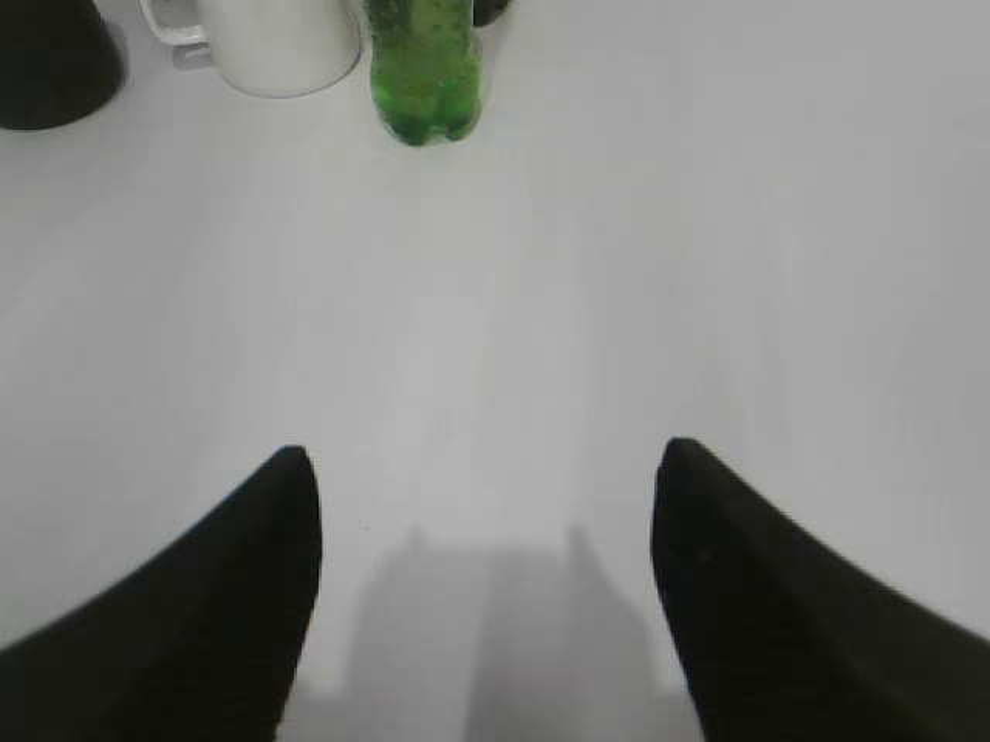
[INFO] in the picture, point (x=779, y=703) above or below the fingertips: Below
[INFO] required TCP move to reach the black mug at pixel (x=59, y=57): Left 212mm, up 44mm, forward 319mm
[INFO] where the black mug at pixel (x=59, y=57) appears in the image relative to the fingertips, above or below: Above
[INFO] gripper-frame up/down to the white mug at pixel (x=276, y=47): Up 48mm
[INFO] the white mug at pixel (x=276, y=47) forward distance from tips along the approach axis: 339mm
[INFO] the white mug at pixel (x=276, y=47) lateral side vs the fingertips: Left
